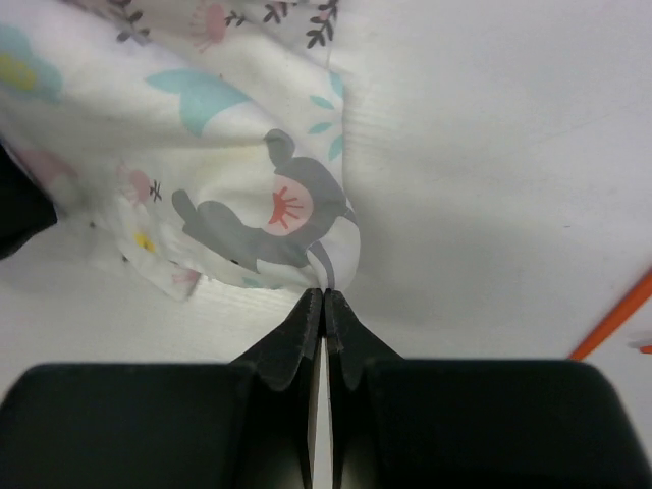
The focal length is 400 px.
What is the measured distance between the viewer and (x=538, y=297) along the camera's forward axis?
0.707 feet

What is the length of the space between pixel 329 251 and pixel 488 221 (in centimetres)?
9.7

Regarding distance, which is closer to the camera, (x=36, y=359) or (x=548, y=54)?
(x=548, y=54)

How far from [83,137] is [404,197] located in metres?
0.158

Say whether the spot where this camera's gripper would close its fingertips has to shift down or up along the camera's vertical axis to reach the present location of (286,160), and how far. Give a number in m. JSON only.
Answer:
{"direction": "up", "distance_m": 0.058}

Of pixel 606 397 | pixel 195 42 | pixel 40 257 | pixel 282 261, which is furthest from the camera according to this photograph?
pixel 40 257

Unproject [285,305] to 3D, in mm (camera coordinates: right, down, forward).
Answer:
(-20, 34, 218)

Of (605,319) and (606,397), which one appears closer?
(606,397)

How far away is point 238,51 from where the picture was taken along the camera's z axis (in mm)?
190

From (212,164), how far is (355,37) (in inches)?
3.66

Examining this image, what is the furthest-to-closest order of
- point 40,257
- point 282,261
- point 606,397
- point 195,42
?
point 40,257 → point 195,42 → point 282,261 → point 606,397

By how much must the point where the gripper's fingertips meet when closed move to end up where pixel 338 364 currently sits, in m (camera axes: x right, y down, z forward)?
(0.003, 0.003, -0.070)

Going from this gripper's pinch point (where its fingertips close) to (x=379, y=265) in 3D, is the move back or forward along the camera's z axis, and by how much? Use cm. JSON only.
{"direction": "forward", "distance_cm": 6.4}

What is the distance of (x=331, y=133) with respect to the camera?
196 mm

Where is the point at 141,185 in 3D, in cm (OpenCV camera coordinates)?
(-8.9, -2.8, 19.6)

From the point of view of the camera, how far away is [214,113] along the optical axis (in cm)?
17.5

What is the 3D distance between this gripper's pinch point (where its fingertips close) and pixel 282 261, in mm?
29

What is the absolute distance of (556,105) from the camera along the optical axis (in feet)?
0.654

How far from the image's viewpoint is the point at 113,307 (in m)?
0.220

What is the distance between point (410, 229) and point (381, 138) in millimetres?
49

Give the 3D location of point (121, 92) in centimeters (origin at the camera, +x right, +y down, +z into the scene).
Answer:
(-8.5, -6.4, 16.8)

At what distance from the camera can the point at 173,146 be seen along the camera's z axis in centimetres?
18.4

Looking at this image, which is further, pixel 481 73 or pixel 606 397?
pixel 481 73

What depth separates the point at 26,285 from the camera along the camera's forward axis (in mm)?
218

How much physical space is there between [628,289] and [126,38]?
277mm

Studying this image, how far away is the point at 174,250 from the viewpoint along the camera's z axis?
0.205 metres

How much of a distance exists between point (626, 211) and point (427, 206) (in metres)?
0.105
